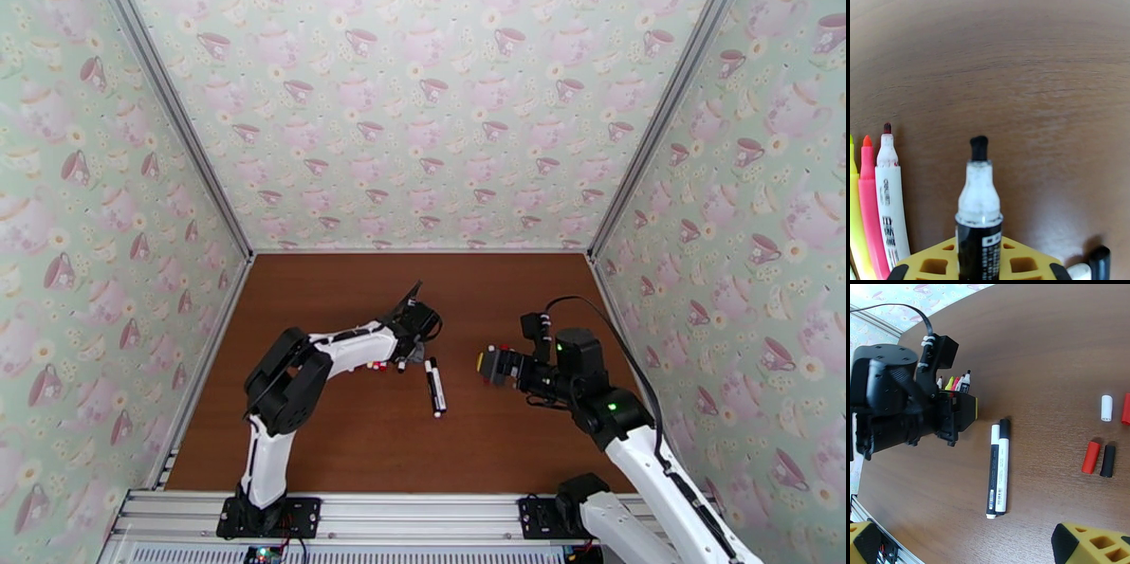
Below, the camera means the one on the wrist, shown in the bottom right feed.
[request] Looking at the image, how far left or right of the fingertips is the pen caps at (1128,409)? Reply in plain English.
[reply] Taken left-right from the claw, the pen caps at (1128,409) are located 19.0 cm to the right.
[request] what's the forward distance to the pen caps at (1128,409) from the fingertips along the gripper's pointing direction
Reply in plain English.
[reply] The approach depth from the fingertips to the pen caps at (1128,409) is about 12.5 cm.
